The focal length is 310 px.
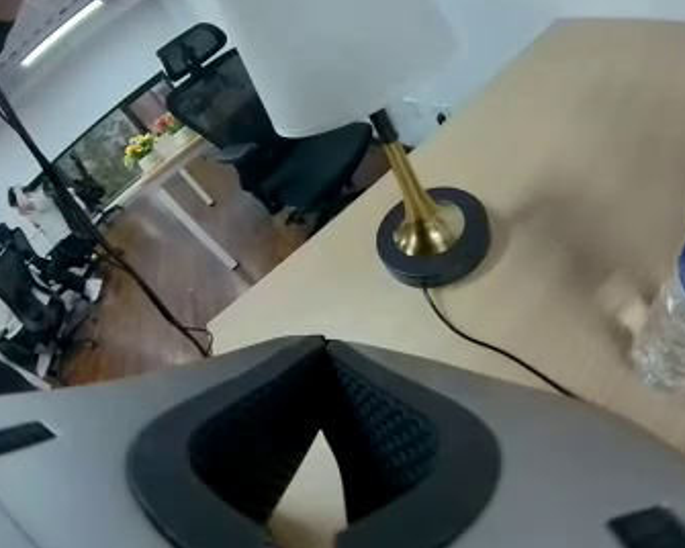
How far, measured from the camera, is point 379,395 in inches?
3.44

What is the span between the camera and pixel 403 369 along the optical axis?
0.096 m

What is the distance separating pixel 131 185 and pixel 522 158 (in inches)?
174.65

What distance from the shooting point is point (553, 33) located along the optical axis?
0.470 m

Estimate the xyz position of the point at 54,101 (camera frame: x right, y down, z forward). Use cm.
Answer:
(-370.0, -192.7, 257.3)

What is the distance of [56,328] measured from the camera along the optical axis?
183.5 centimetres

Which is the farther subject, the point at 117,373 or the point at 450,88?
the point at 117,373

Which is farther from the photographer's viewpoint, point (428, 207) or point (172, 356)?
point (172, 356)

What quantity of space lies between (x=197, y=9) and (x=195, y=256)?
9.068 ft

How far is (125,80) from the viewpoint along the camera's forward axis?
9.483ft

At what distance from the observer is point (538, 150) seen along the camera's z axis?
0.344 metres

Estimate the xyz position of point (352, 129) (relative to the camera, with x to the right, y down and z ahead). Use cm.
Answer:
(4.9, -63.0, 125.8)

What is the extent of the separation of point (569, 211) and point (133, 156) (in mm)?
1708

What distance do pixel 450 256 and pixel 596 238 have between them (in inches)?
5.77

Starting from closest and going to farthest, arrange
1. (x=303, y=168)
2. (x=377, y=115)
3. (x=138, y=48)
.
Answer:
(x=377, y=115) < (x=303, y=168) < (x=138, y=48)

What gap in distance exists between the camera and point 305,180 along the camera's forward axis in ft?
3.903

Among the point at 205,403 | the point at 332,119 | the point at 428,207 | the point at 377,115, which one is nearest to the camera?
the point at 205,403

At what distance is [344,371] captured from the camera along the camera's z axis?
101mm

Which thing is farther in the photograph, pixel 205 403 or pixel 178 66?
pixel 178 66

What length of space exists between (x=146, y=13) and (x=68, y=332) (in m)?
3.815

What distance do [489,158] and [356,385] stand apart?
39.4 centimetres

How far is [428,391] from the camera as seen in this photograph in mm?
83

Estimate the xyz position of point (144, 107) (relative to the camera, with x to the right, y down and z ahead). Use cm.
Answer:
(-257.3, -199.8, 310.7)
